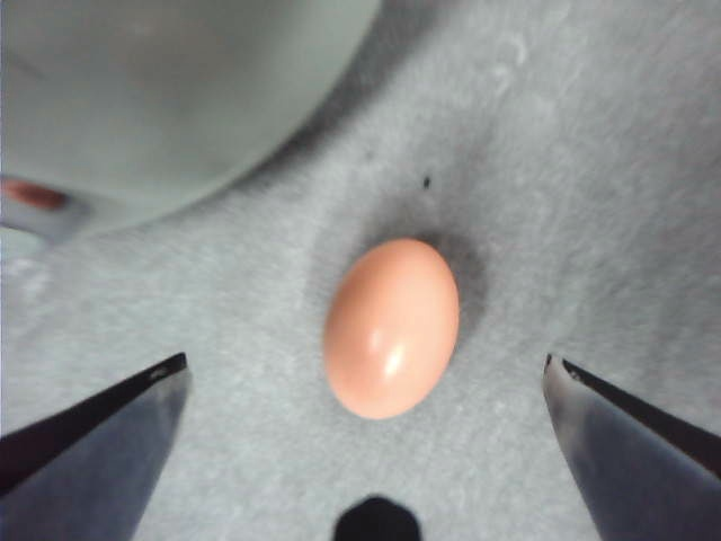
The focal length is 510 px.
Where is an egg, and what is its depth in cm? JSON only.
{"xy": [393, 325], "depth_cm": 15.9}
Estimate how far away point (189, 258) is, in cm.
20.4
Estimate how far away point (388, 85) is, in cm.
19.7
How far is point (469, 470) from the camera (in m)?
0.185
